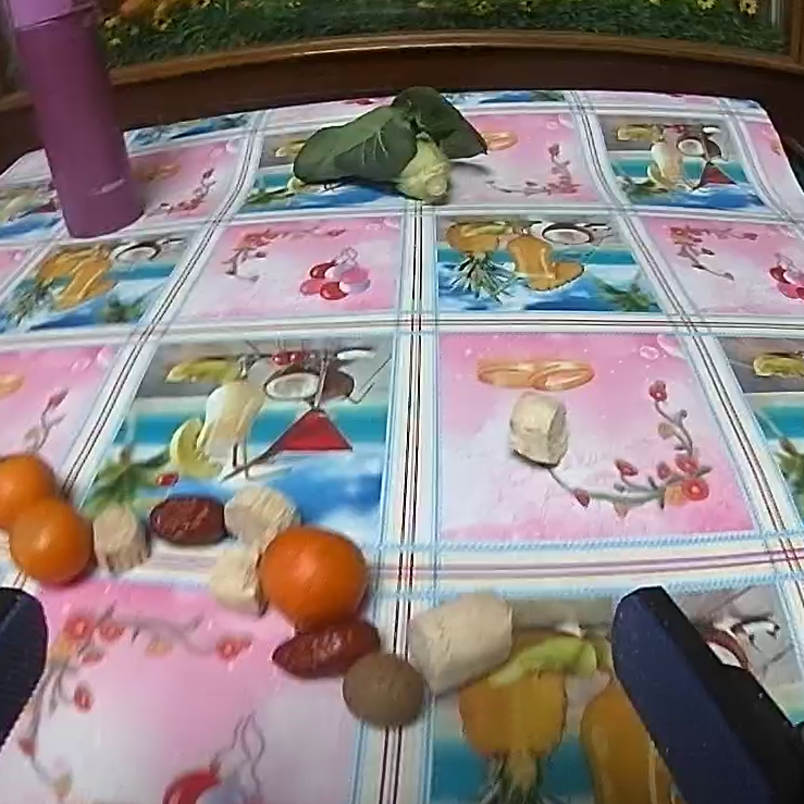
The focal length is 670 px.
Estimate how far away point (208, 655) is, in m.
0.196
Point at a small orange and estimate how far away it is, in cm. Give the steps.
Pixel: (313, 573)
Opposite edges: (259, 576), (367, 576)
Span in the image = 367 − 259 = 108 px
Physical span ≈ 3.2 cm
Depth = focal length × physical span / span in the image = 670 × 3.2 / 108 = 19.9 cm
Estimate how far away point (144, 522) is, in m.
0.243
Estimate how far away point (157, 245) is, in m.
0.439
